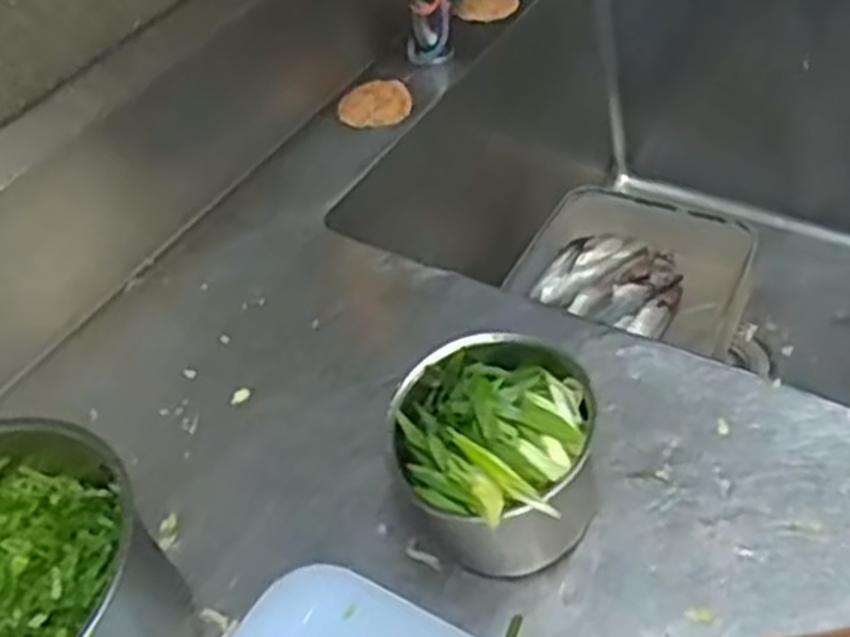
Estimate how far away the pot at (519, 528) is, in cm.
57.4
